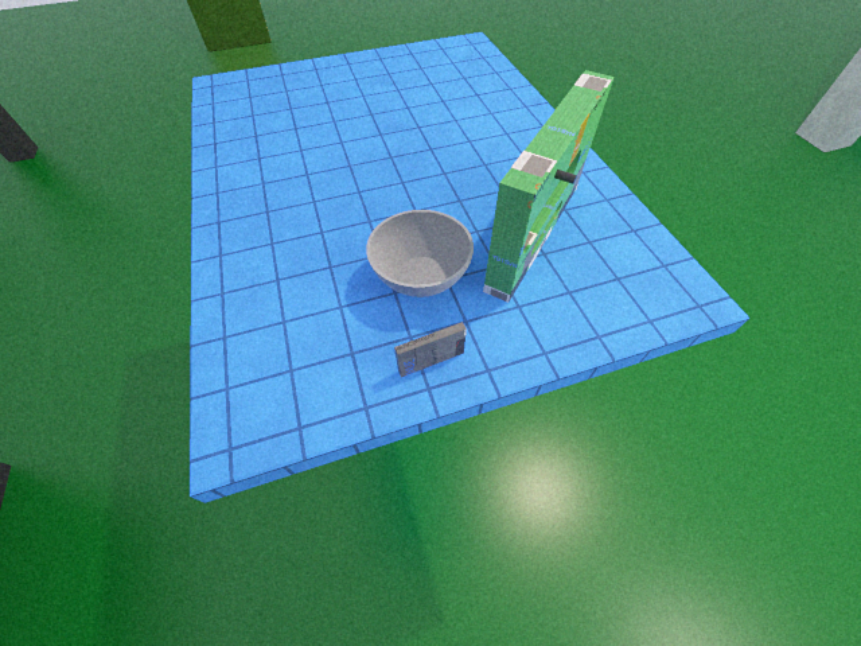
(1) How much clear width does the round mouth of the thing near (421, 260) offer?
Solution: around 10.1 centimetres
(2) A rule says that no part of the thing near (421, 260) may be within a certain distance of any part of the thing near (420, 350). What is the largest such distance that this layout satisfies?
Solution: around 4.3 centimetres
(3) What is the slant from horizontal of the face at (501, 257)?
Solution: around 90 deg
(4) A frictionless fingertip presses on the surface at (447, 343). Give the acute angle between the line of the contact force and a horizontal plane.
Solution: around 1 deg
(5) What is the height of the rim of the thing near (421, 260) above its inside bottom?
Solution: around 4.5 centimetres
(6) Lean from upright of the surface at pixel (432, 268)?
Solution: around 89 deg
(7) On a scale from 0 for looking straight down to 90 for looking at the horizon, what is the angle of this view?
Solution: around 34 deg
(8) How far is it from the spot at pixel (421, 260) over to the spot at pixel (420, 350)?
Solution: around 13.8 centimetres
